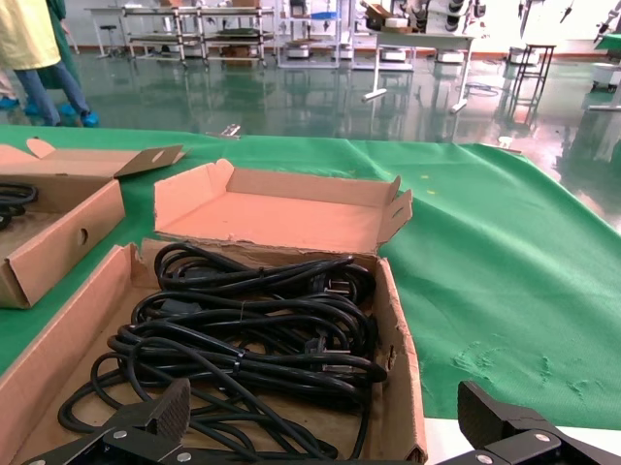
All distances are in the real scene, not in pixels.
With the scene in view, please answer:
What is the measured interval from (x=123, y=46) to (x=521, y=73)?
200.76 inches

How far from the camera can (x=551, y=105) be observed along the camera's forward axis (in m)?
3.45

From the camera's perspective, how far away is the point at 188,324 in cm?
29.0

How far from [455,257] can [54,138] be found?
2.536 feet

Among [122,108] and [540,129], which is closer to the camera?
[540,129]

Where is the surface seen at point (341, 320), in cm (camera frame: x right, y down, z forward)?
(2.1, 6.4, 28.3)

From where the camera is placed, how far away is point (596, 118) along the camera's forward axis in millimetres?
3158

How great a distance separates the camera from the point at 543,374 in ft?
0.93

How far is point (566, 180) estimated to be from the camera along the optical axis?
224.3cm

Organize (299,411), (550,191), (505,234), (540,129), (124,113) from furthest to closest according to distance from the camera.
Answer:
(124,113)
(540,129)
(550,191)
(505,234)
(299,411)

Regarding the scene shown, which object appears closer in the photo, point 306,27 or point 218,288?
point 218,288

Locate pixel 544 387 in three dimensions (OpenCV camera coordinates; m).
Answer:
(0.168, 0.111, 0.272)

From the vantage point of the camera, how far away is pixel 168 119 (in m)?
3.30

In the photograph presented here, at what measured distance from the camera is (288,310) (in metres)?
0.30

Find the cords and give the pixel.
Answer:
(253,329)

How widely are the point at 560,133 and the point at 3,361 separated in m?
3.48

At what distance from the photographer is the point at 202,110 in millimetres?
3479

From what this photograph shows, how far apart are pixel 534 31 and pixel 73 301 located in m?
4.67
